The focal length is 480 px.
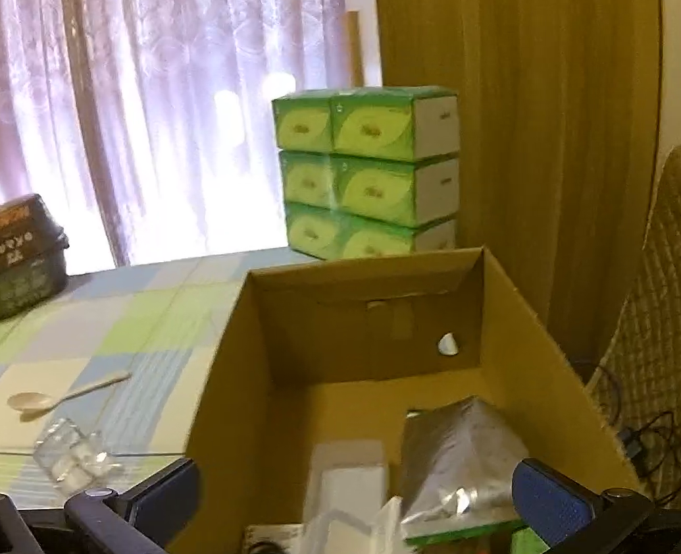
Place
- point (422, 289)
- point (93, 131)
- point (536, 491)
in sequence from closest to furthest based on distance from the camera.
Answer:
point (536, 491), point (422, 289), point (93, 131)

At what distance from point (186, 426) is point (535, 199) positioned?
0.667m

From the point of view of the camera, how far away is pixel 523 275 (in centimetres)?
86.5

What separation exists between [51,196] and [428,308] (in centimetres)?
162.1

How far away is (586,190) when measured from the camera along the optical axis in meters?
0.800

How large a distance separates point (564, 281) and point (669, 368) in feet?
0.909

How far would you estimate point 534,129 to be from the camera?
752 mm

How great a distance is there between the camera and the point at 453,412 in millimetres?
335

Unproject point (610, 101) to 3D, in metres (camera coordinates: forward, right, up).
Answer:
(0.729, 0.462, 0.321)

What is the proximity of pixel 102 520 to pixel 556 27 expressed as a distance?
853 mm

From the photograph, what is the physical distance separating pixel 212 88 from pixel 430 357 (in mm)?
1358

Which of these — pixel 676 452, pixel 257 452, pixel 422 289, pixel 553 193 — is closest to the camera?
pixel 257 452

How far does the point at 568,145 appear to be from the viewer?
2.512ft

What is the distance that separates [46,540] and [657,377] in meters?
0.851

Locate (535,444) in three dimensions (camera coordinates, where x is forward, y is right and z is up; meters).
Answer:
(0.312, 0.137, -0.114)

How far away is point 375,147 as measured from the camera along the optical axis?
23.57 inches

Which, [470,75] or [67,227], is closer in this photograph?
[470,75]

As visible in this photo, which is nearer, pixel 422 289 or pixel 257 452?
pixel 257 452

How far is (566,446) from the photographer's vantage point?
0.850 feet

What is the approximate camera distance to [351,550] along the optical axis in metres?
0.256

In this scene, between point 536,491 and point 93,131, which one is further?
point 93,131

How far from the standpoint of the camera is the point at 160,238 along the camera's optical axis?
1.714 m

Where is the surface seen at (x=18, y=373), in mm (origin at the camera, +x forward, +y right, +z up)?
(559, -440, -115)
